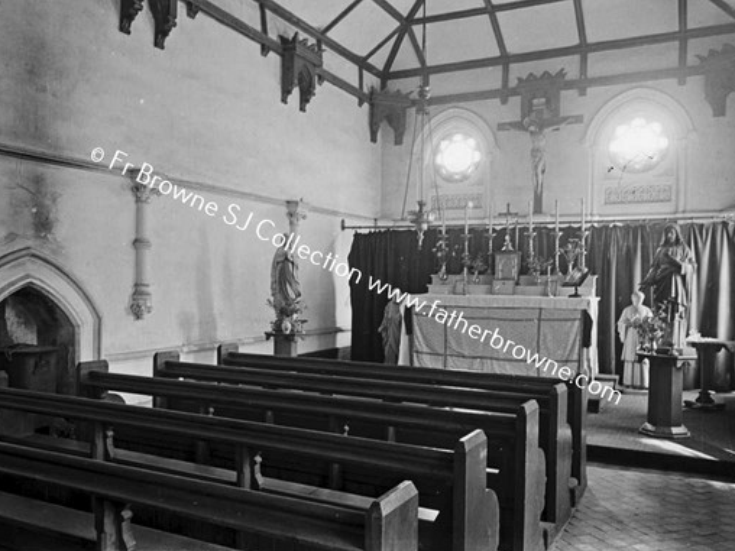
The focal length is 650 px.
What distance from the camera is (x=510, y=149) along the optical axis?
36.6 ft

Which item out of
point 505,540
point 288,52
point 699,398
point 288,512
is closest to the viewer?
point 288,512

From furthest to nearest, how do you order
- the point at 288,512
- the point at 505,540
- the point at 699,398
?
the point at 699,398, the point at 505,540, the point at 288,512

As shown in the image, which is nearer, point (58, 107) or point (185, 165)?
point (58, 107)

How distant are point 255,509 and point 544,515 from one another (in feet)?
8.94

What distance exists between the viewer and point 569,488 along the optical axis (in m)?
4.41

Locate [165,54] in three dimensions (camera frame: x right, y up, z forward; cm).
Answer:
(-223, 245, 713)

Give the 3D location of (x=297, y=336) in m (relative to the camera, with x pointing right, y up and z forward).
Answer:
(-0.87, -0.76, 8.08)

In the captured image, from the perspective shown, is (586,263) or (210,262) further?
(586,263)

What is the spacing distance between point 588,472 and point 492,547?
9.79 feet

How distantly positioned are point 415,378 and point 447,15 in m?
7.80

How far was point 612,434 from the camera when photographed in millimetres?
6106

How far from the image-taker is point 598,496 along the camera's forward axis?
4796 mm

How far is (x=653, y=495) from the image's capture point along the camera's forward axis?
4.82 meters

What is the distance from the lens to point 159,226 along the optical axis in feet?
23.0

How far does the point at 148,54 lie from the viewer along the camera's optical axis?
6903 millimetres

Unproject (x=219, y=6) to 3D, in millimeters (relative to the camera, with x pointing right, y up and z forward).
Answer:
(-1813, 3289, 7895)

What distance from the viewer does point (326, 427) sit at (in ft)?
13.0

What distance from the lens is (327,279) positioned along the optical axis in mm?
10414

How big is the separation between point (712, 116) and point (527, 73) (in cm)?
295

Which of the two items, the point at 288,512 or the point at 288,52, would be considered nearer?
the point at 288,512

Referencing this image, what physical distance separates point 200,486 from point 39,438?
2165mm

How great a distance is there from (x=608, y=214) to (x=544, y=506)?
7396 mm
